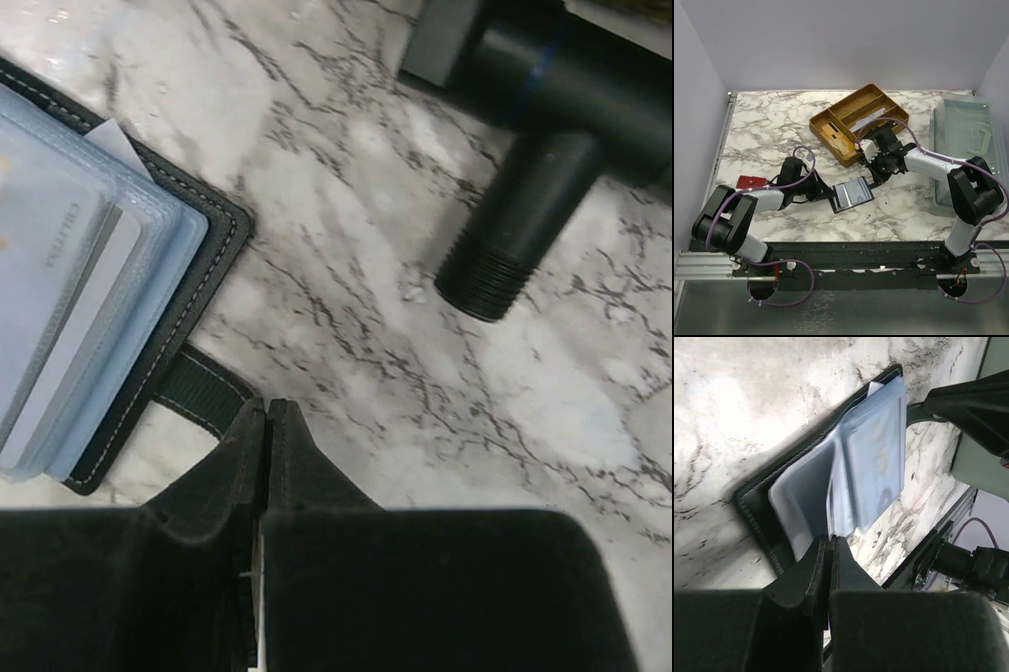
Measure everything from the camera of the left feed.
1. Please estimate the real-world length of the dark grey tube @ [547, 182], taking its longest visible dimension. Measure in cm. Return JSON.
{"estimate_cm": 4.3}
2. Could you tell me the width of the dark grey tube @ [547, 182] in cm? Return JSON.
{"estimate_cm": 1.8}
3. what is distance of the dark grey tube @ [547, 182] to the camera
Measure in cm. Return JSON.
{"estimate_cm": 11.4}
